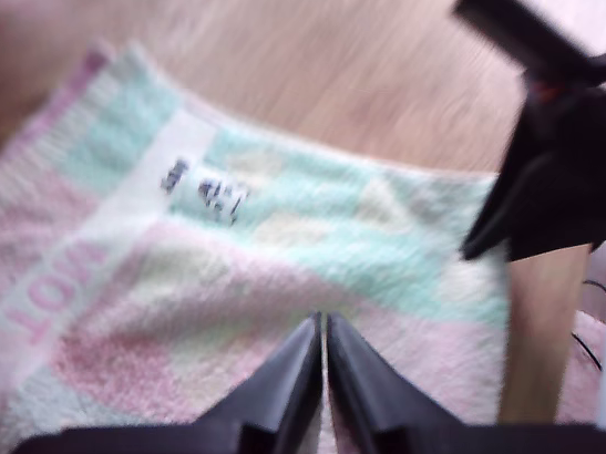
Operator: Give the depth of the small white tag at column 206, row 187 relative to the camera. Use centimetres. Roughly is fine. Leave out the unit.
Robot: 24
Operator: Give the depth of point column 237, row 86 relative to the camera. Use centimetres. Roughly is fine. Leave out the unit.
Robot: 28
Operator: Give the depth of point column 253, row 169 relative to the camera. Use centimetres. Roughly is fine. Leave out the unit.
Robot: 26
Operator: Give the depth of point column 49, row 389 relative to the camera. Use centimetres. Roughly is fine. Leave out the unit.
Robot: 18
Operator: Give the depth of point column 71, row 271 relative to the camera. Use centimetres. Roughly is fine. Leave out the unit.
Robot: 21
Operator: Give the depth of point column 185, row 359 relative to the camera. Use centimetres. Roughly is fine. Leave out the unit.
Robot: 20
